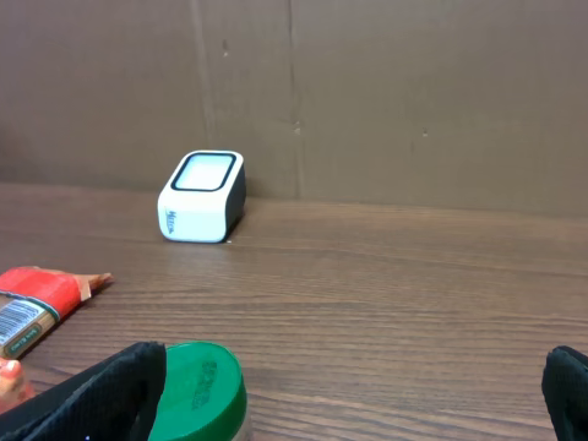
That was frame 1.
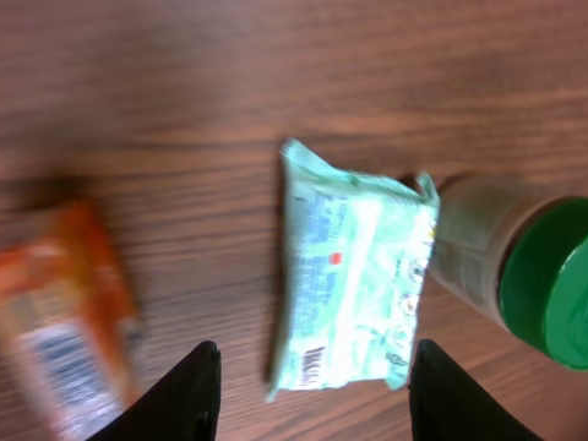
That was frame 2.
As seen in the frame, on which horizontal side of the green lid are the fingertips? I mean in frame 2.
Left.
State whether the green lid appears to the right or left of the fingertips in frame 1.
Left.
